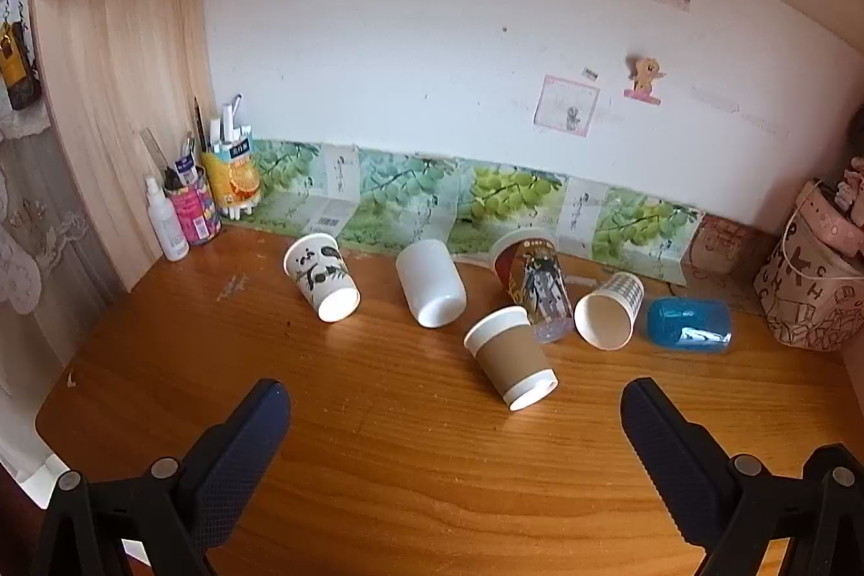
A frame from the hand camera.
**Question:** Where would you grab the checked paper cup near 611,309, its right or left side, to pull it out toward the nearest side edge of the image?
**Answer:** right

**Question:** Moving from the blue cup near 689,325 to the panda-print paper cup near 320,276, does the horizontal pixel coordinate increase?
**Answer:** no

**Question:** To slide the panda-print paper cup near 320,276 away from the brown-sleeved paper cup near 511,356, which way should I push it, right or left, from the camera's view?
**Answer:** left

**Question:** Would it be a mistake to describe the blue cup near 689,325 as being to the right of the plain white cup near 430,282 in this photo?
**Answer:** no

